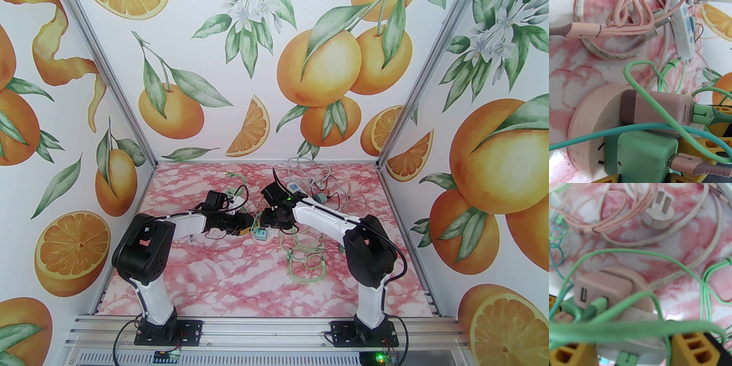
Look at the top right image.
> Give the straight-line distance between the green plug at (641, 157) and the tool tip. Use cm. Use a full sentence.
The Euclidean distance from the gripper fingertips to the green plug at (641, 157) is 2.2 centimetres.
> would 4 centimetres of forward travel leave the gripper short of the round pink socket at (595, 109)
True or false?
False
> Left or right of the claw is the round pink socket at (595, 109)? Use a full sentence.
The lateral correction needed for the round pink socket at (595, 109) is to the left.
